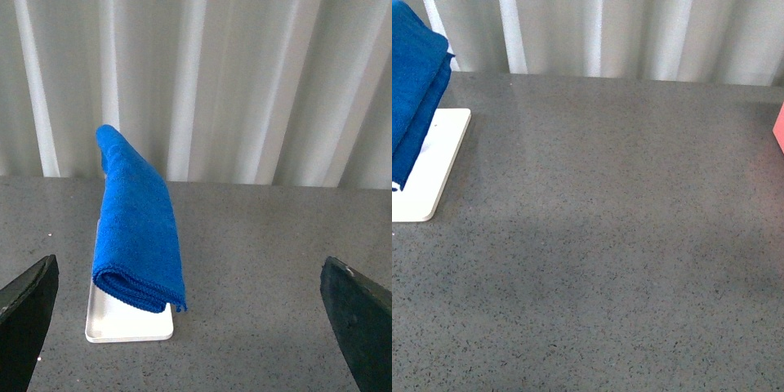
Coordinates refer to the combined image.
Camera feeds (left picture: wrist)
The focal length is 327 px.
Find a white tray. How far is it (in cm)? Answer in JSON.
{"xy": [132, 329], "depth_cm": 39.5}
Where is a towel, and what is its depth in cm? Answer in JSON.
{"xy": [138, 221], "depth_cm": 32.1}
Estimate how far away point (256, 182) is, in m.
0.748
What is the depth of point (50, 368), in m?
0.350
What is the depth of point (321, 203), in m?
0.682
